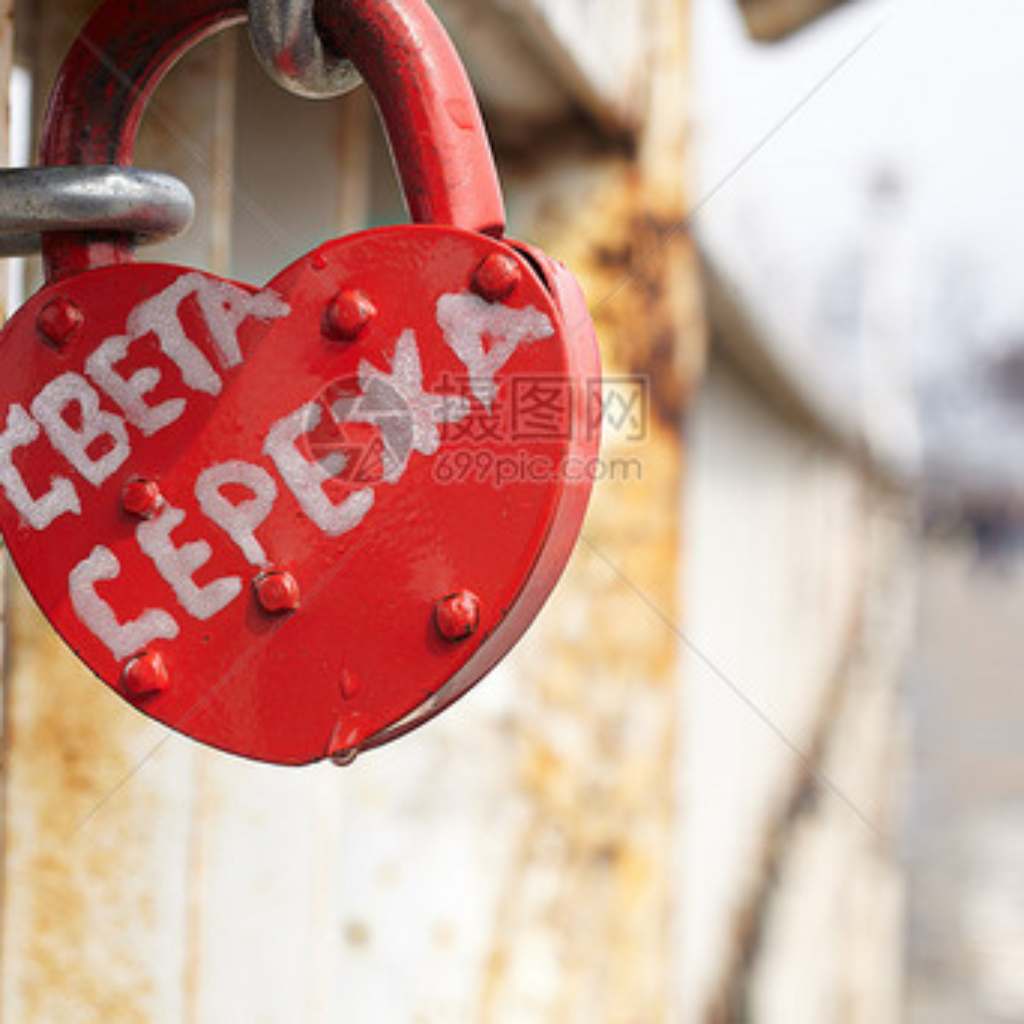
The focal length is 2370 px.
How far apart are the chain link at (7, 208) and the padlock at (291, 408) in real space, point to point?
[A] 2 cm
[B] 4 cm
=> [B] 4 cm
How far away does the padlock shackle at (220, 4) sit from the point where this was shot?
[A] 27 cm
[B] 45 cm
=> [A] 27 cm
